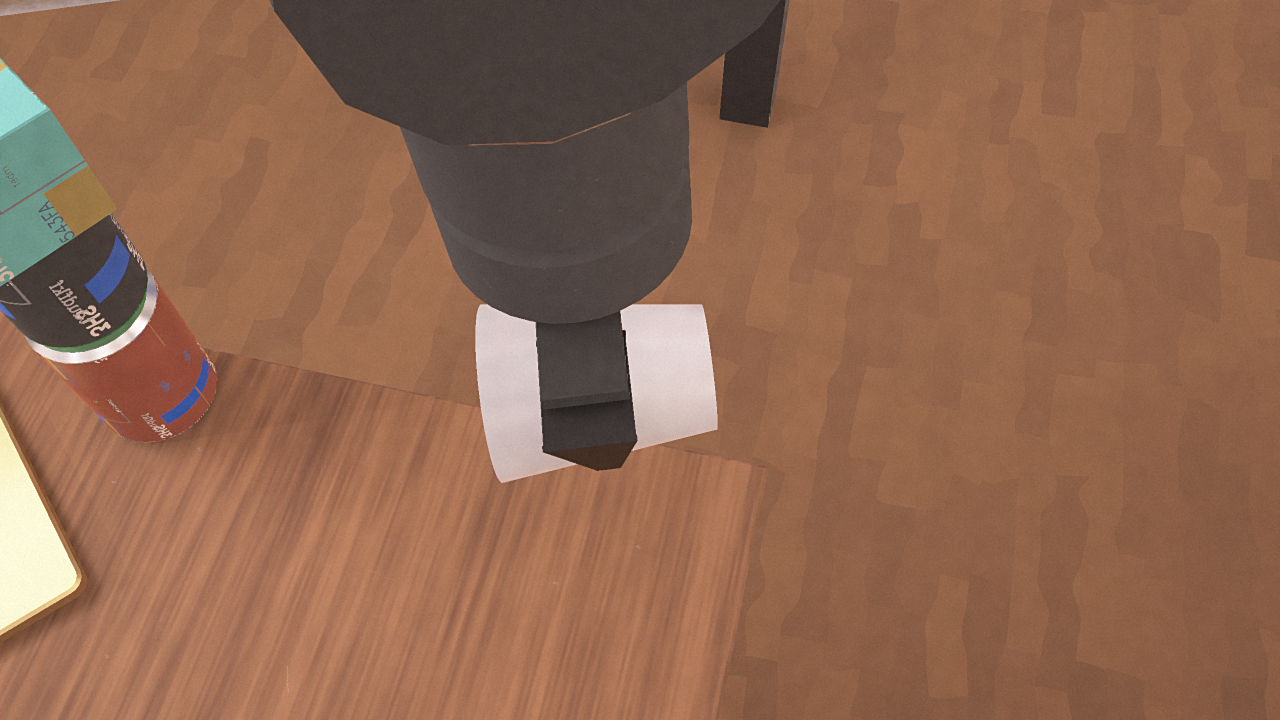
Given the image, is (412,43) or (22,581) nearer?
(412,43)

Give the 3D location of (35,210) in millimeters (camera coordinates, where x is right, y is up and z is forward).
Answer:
(-261, 65, 486)

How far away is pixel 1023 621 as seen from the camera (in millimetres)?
1305

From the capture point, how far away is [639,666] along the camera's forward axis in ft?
2.081

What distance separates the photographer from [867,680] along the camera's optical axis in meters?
1.273

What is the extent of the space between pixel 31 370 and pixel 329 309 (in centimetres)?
79.2

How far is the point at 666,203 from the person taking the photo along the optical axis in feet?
0.953

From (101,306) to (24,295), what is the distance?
0.129 feet

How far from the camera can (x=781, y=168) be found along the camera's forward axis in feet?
5.352

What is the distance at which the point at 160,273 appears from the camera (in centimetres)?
154.7

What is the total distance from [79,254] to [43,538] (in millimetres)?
199

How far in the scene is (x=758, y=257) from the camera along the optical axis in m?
1.555

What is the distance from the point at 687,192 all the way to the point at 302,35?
0.147 metres

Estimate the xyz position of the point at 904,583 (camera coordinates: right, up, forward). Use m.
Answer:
(0.313, -0.264, 1.328)

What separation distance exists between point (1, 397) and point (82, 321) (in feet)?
0.590

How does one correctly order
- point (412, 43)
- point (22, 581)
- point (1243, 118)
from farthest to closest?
point (1243, 118) > point (22, 581) > point (412, 43)

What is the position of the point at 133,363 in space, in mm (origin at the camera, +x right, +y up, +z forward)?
(-284, -2, 629)

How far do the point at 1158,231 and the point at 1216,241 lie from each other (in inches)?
3.10

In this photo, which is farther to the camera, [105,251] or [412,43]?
[105,251]

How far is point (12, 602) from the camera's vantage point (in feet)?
2.099

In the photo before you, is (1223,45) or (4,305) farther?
(1223,45)

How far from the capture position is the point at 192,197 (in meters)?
1.611

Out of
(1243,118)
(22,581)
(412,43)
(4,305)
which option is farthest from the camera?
(1243,118)
